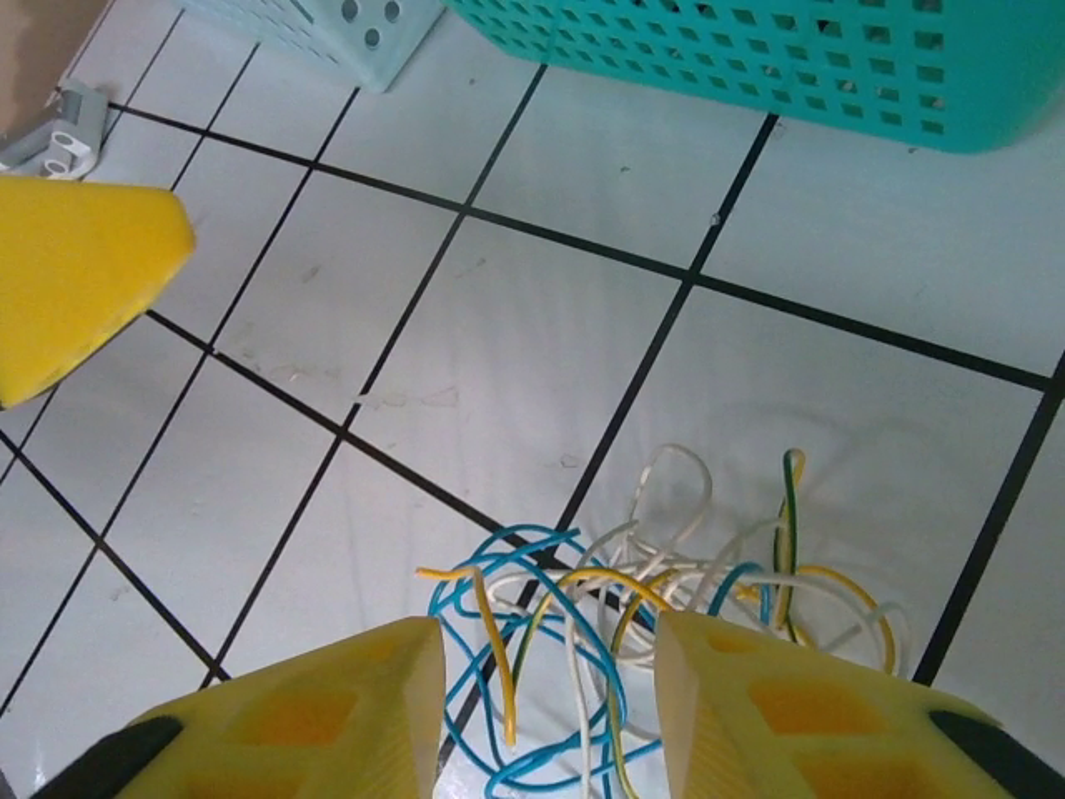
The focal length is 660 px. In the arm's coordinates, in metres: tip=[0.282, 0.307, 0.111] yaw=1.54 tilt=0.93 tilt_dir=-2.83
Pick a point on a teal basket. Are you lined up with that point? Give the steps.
Teal basket: at (956, 75)
Where the gripper would land if lowered straight down: (698, 661)
Offset right in the image ~ 0.081 m
Offset up in the image ~ 0.118 m
Image right, in the arm's axes = (cos(yaw), sin(yaw)) = (cos(1.54), sin(1.54)) = (0.031, 1.000)
Image up, in the arm's axes = (-sin(yaw), cos(yaw)) = (-1.000, 0.031)
Move = offset right * image right + offset up * image up = 0.081 * (0.031, 1.000) + 0.118 * (-1.000, 0.031) = (-0.115, 0.085) m
Goal = tip + move = (0.282, 0.307) + (-0.115, 0.085) = (0.167, 0.392) m
Length of the move = sqrt((-0.115)**2 + 0.085**2) = 0.143 m
Lined up (within 0.02 m)? 0.143 >= 0.02, so no
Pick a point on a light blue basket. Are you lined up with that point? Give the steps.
Light blue basket: at (360, 37)
Where the gripper would land if lowered straight down: (698, 661)
Offset right in the image ~ -0.107 m
Offset up in the image ~ 0.248 m
Image right, in the arm's axes = (cos(yaw), sin(yaw)) = (cos(1.54), sin(1.54)) = (0.031, 1.000)
Image up, in the arm's axes = (-sin(yaw), cos(yaw)) = (-1.000, 0.031)
Move = offset right * image right + offset up * image up = -0.107 * (0.031, 1.000) + 0.248 * (-1.000, 0.031) = (-0.251, -0.099) m
Goal = tip + move = (0.282, 0.307) + (-0.251, -0.099) = (0.031, 0.208) m
Length of the move = sqrt((-0.251)**2 + (-0.099)**2) = 0.270 m
Lined up (within 0.02 m)? 0.270 >= 0.02, so no
